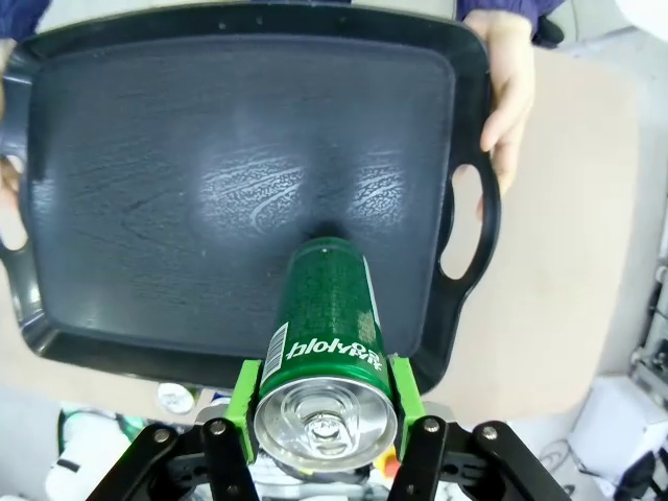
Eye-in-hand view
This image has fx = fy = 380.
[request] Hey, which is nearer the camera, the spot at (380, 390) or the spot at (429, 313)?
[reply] the spot at (380, 390)
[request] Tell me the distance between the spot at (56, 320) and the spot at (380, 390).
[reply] 37.4 centimeters
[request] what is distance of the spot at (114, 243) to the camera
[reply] 30.4 centimeters
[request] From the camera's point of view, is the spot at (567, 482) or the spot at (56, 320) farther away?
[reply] the spot at (567, 482)
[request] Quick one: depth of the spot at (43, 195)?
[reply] 28.5 centimeters
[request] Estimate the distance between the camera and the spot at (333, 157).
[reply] 29.2 centimeters
